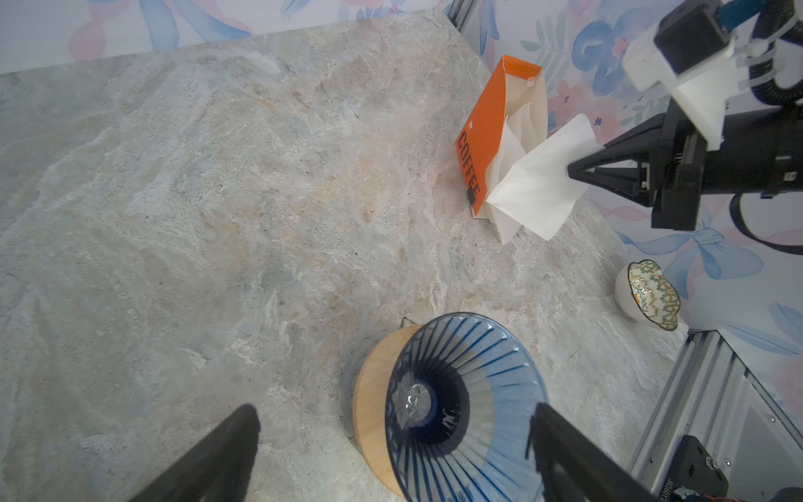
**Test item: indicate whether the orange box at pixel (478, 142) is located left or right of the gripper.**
I'd say right.

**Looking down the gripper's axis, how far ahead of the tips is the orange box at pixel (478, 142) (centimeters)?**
Roughly 33.8 centimeters ahead of the tips.

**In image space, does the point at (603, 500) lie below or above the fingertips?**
In the image, the point at (603, 500) is below the fingertips.

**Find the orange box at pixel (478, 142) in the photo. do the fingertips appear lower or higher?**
The fingertips are lower in the photo.

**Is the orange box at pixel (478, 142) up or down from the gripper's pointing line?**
You'd move up.

